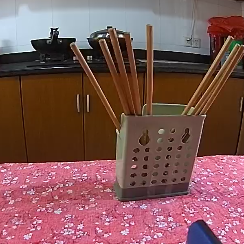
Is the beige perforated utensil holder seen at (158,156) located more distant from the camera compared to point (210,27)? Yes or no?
no
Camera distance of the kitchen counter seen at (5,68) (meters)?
It's 1.445 m away.
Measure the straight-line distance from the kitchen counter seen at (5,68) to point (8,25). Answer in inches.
~22.1 in
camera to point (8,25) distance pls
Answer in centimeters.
The camera is 175.7 cm from point (8,25).
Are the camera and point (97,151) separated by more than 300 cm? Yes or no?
no
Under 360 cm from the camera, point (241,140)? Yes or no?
yes
